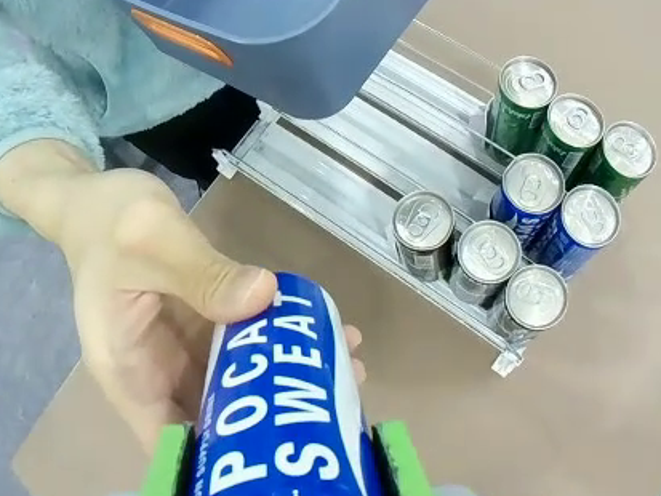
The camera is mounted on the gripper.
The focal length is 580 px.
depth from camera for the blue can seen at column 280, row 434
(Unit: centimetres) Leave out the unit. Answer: 12.3
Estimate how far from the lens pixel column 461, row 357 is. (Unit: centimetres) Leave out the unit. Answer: 55.4
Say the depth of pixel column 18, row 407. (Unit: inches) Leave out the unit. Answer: 59.0
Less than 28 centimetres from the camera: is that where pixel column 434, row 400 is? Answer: no
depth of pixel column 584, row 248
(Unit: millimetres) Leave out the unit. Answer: 429
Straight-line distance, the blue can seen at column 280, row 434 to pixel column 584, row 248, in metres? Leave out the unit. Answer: 0.376
